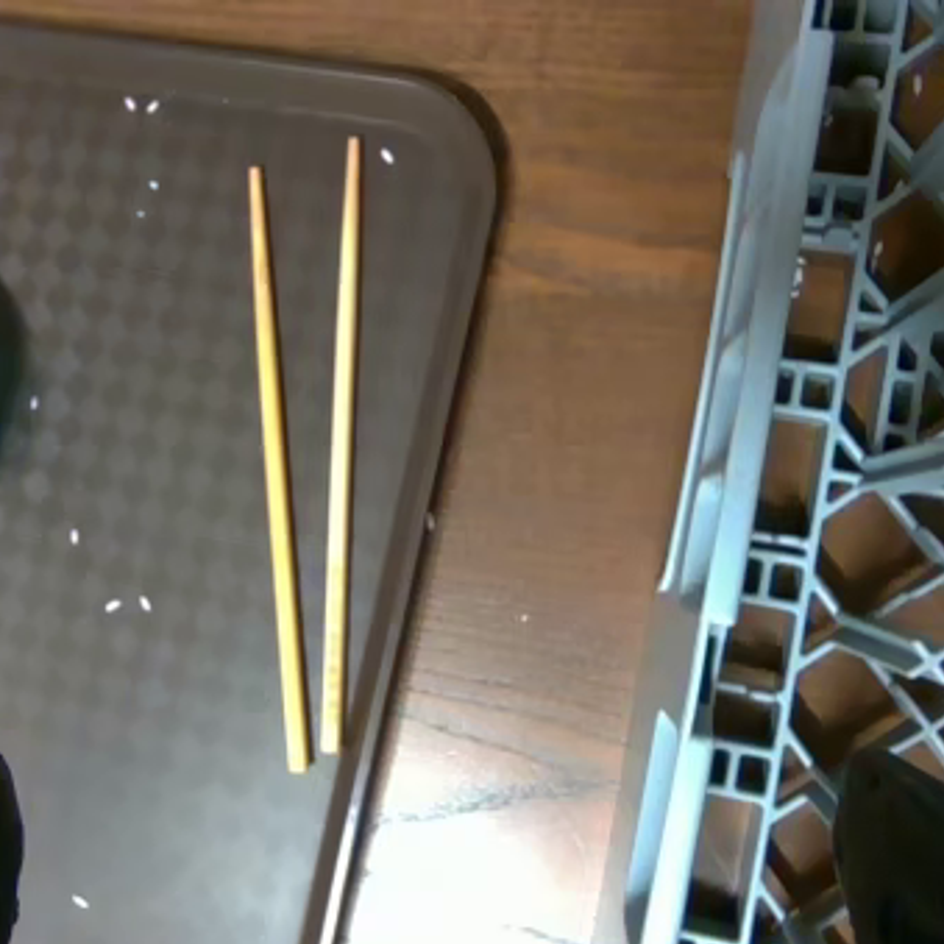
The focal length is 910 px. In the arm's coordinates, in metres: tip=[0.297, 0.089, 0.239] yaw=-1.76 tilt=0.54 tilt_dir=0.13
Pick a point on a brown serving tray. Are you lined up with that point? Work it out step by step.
Brown serving tray: pixel (43, 151)
Going straight down, the gripper lands at: (558, 641)
Error right in the picture ≈ -0.216 m
Error up in the picture ≈ 0.204 m
Picture right, in the arm's axes = (cos(yaw), sin(yaw)) = (cos(-1.76), sin(-1.76)) = (-0.188, -0.982)
Picture up, in the arm's axes = (-sin(yaw), cos(yaw)) = (0.982, -0.188)
Move = error right · picture right + error up · picture up = -0.216 · (-0.188, -0.982) + 0.204 · (0.982, -0.188) = (0.241, 0.174) m
Target = tip + move = (0.297, 0.089) + (0.241, 0.174) = (0.538, 0.263) m
Distance to move = √(0.241² + 0.174²) = 0.297 m
Lined up (within 0.02 m)? 0.297 ≥ 0.02, so no
